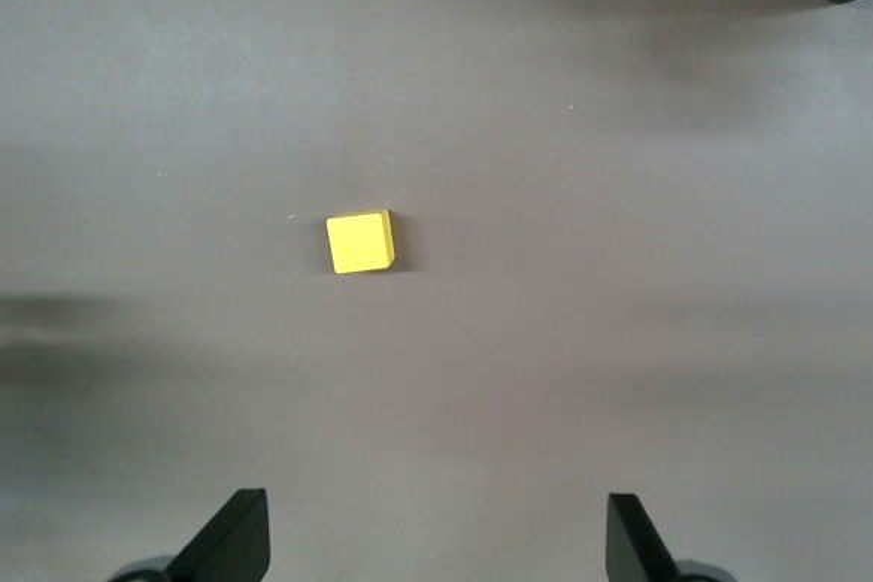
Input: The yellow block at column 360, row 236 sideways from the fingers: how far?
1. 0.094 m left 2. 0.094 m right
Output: 1
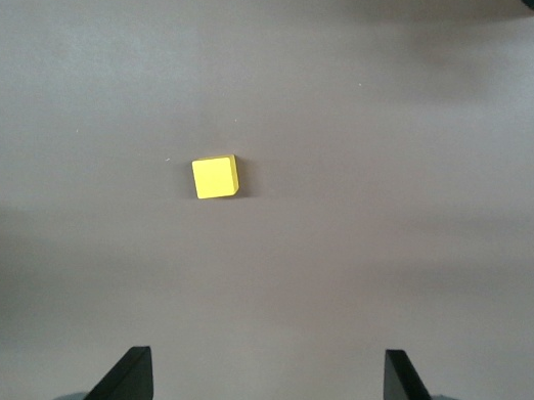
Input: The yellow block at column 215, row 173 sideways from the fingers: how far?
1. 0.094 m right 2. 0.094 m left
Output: 2
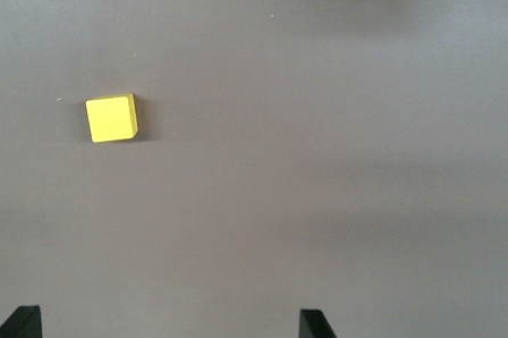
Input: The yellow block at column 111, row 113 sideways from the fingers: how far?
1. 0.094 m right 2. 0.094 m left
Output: 2
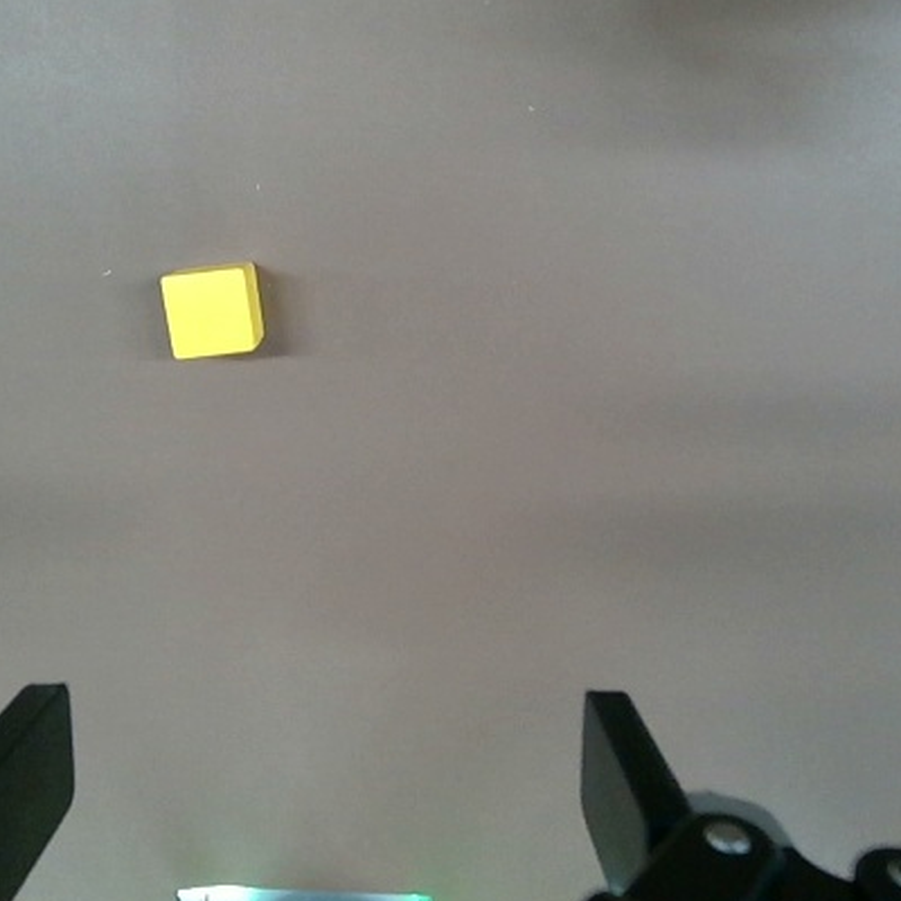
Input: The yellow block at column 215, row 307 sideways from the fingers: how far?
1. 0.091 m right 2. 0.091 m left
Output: 2
